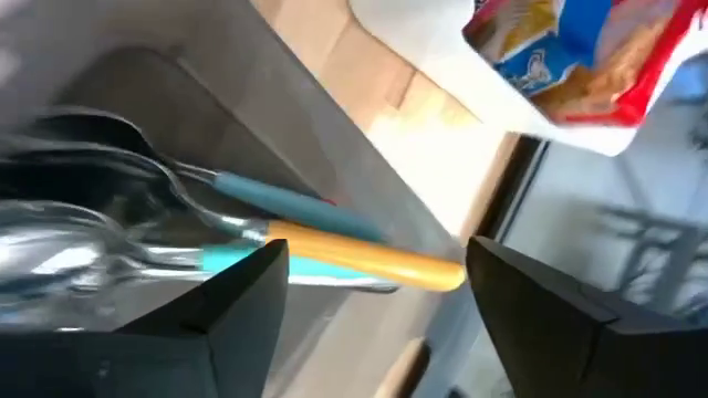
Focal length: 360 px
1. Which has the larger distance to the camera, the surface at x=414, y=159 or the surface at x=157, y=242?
It would be the surface at x=414, y=159.
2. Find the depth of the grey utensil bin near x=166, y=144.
0.152 metres.
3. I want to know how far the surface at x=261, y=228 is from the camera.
About 0.148 metres from the camera.
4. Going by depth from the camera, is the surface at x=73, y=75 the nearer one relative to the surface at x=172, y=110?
yes
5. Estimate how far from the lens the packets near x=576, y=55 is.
Depth: 0.135 metres.
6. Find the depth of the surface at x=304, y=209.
Its depth is about 0.162 metres.
